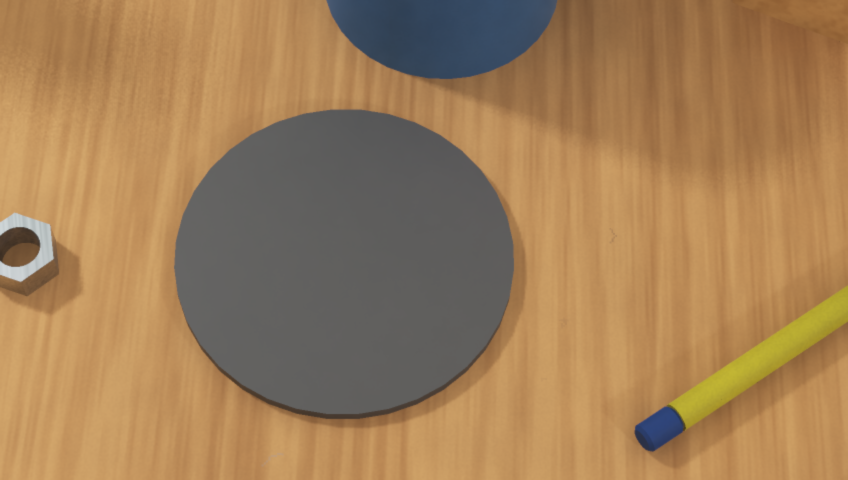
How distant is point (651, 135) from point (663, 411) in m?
0.09

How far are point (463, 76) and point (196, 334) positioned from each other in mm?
117

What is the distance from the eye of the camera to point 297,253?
49.2cm

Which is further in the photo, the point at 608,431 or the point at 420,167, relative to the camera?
the point at 420,167

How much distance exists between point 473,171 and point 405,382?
0.231 ft

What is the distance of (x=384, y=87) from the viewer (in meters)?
0.52

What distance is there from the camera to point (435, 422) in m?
0.47

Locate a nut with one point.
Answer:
[39,266]

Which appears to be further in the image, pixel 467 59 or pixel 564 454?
pixel 467 59

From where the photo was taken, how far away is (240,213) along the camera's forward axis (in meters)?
0.50

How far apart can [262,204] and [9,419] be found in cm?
9.4

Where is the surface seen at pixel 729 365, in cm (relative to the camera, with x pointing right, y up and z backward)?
(8.5, -3.5, -47.7)

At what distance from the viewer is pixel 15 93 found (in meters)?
0.52

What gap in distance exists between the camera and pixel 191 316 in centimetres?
48.3

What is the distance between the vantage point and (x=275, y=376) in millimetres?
475

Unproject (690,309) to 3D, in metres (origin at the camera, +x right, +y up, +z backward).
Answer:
(0.077, -0.020, -0.492)

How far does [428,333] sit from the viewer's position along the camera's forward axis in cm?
48.2
